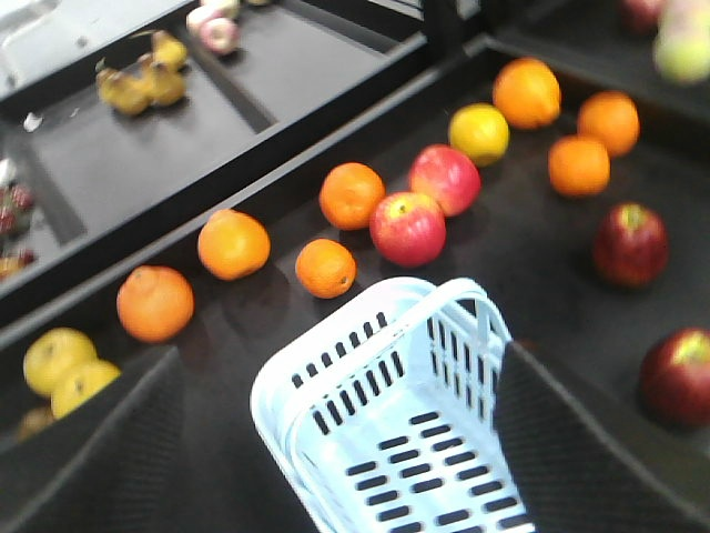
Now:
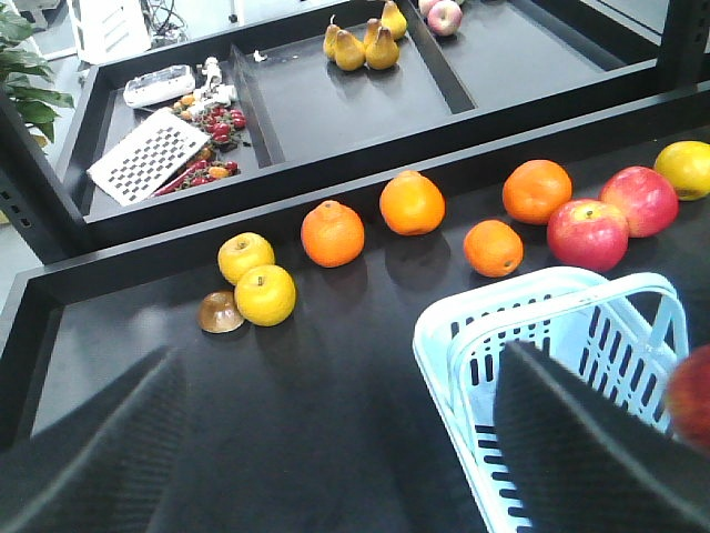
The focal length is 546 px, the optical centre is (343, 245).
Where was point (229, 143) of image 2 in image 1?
[17, 229]
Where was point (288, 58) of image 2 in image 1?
[68, 116]
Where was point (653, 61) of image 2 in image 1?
[423, 37]
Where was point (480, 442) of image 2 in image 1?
[360, 484]
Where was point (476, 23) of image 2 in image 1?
[255, 34]
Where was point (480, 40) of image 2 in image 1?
[263, 51]
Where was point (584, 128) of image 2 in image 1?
[378, 120]
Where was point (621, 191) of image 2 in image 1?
[425, 176]
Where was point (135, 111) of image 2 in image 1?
out of view
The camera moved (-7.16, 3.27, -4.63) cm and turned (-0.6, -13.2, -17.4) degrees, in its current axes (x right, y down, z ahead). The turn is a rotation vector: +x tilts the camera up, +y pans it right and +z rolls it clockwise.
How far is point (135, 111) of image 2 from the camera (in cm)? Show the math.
In image 1: out of view, so can't triangulate
Depth ≈ 129.6 cm
